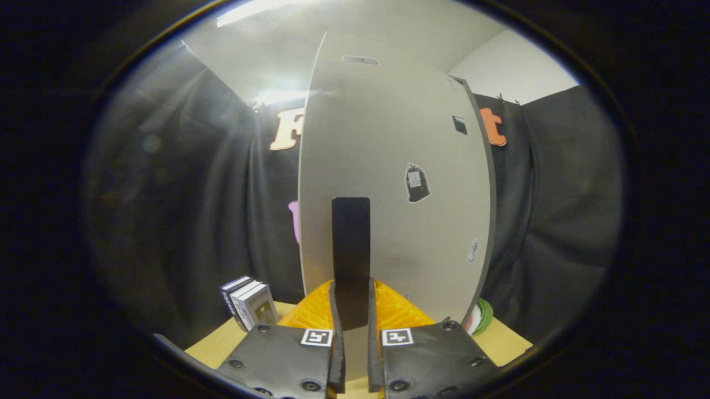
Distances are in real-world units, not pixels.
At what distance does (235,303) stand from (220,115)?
93.2 centimetres

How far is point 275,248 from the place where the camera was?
0.859 meters

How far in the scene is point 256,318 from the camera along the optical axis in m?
0.395

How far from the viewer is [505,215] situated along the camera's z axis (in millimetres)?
724

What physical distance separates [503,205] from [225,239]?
137.3 centimetres

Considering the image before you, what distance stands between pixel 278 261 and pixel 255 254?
0.139 meters

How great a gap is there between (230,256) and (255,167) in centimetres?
56.7

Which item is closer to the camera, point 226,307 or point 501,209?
point 226,307

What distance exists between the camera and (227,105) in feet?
2.181

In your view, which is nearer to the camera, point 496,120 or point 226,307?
point 226,307

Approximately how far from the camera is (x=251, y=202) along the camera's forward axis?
0.875 meters

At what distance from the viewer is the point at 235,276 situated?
64.0 cm

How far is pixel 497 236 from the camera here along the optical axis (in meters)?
0.730

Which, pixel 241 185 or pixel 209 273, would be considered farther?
pixel 241 185

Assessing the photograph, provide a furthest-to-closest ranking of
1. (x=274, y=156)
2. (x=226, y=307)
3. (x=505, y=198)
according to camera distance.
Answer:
(x=274, y=156), (x=505, y=198), (x=226, y=307)

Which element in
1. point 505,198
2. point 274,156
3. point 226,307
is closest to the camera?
point 226,307

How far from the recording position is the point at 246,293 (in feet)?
1.399

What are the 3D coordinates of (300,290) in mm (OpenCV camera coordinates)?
(-289, 542, 819)

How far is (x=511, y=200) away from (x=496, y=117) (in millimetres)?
577

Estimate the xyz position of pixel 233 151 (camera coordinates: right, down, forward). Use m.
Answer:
(-0.634, -0.294, 0.779)

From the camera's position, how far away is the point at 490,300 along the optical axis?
70.5cm

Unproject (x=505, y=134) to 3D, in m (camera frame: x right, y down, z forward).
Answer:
(0.868, -0.446, 0.726)

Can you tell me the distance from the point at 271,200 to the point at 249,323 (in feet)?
2.303
